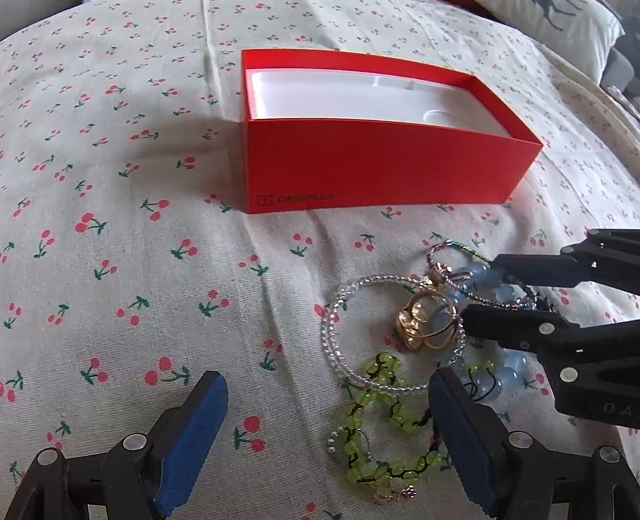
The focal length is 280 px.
Is the point at [388, 484] nearer to the point the photo was taken from than the point at [193, 90]?
a) Yes
b) No
a
Is the point at [414, 41] nearer to the point the photo was taken from than the point at [518, 439]?
a) Yes
b) No
b
Is the point at [406, 497] nearer to the point the photo was taken from than the point at [339, 107]?
a) Yes
b) No
a
Roughly how far is the point at [406, 43] from the point at [406, 497] in the actual scene?
a) 26.5 cm
b) 46.6 cm
b
From where this photo was taken, how far away is the point at [406, 43]?
a) 36.1 cm
b) 11.9 cm
c) 6.8 cm
d) 20.7 cm
a
Now find how far the point at [193, 90] is from the point at [414, 41].
a) 20.3 cm
b) 31.6 cm
b
